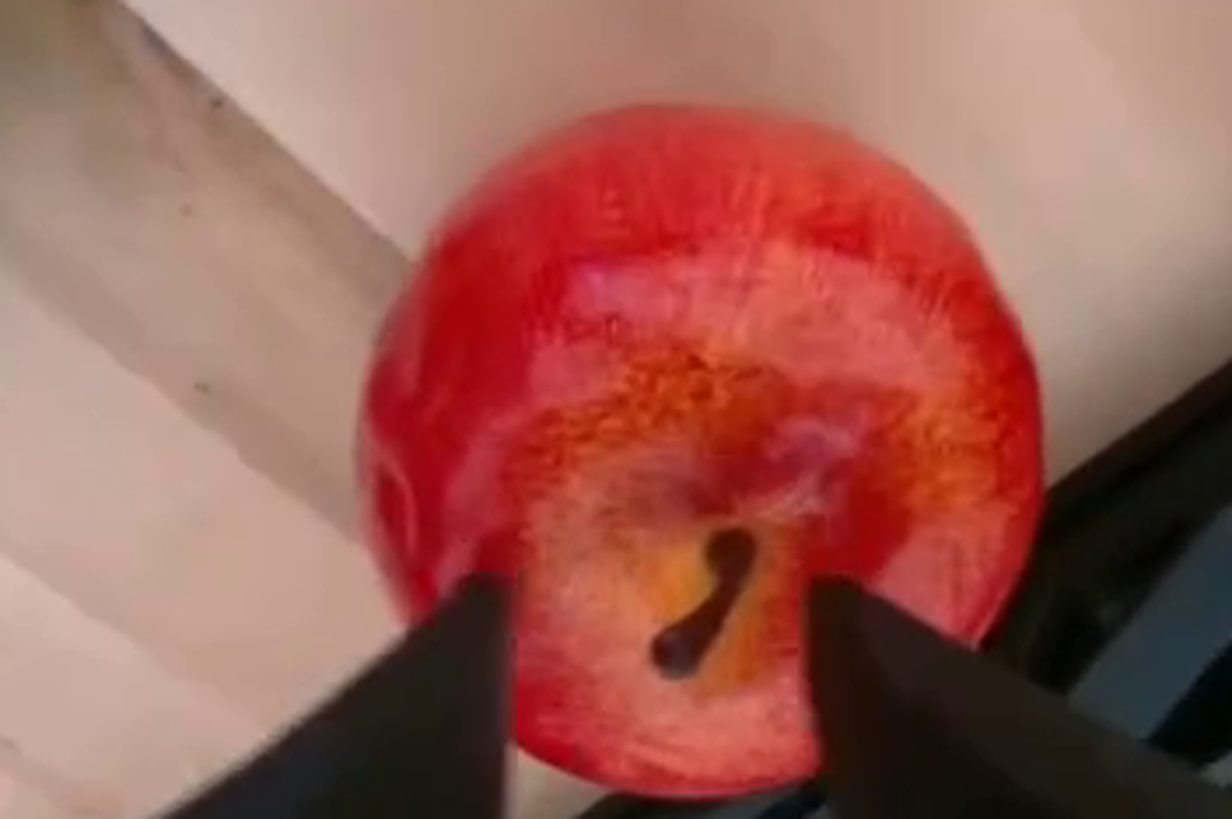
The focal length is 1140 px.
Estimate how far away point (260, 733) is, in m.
0.214
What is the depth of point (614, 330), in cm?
9.9
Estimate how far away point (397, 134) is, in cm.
15.8
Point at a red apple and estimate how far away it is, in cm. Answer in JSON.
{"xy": [701, 397], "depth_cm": 9.9}
